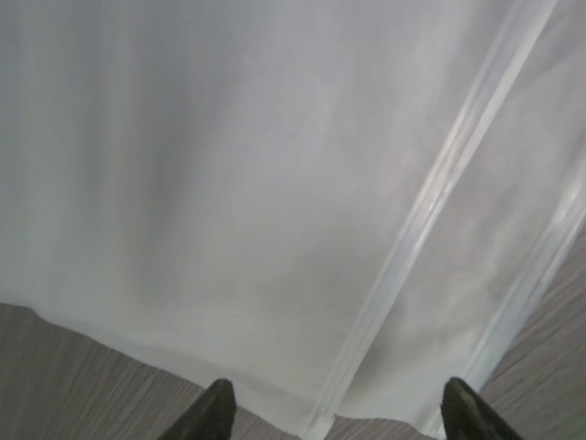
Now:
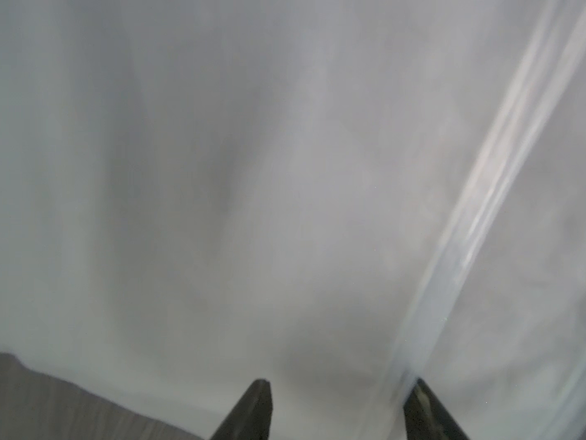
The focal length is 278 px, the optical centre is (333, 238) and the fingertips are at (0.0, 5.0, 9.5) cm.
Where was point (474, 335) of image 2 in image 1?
[420, 304]
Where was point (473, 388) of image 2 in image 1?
[417, 344]
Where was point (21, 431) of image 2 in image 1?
[22, 382]
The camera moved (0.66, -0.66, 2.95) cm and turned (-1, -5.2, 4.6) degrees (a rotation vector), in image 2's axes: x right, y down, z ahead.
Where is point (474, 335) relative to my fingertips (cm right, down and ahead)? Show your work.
In image 1: (420, 304)
Lens distortion: small
With the camera's turn undone = (420, 304) rotated by (1, 5.2, -4.6) degrees = (453, 293)
Shift in y = 293 − 335 = -42 px
Pixels from centre = 293 − 238 = 55 px
Depth = (focal length × move down − pixels from centre × move ahead) / shift = (278 × (-0.66) − 55 × 2.95) / (-42) = (-183.48 − 162.25) / (-42) = -345.73 / (-42) = 8.2 cm
Right of the camera ≈ 4.2 cm
Down from the camera ≈ 2.7 cm
From the fingertips = (right, down, depth) − fingertips = (4.2, 2.7, 8.2) − (0.0, 5.0, 9.5) = (4.2, -2.3, -1.3) cm
Between the fingers? no
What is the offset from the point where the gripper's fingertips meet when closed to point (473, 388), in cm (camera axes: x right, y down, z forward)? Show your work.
In image 1: (417, 344)
Lens distortion: small
With the camera's turn undone = (417, 344) rotated by (1, 5.2, -4.6) degrees = (453, 334)
Shift in y = 334 − 388 = -54 px
Pixels from centre = 334 − 238 = 96 px
Depth = (focal length × move down − pixels from centre × move ahead) / shift = (278 × (-0.66) − 96 × 2.95) / (-54) = (-183.48 − 283.2) / (-54) = -466.68 / (-54) = 8.6 cm
Right of the camera ≈ 4.4 cm
Down from the camera ≈ 4.4 cm
From the fingertips = (right, down, depth) − fingertips = (4.4, 4.4, 8.6) − (0.0, 5.0, 9.5) = (4.4, -0.6, -0.9) cm
Between the fingers? maybe
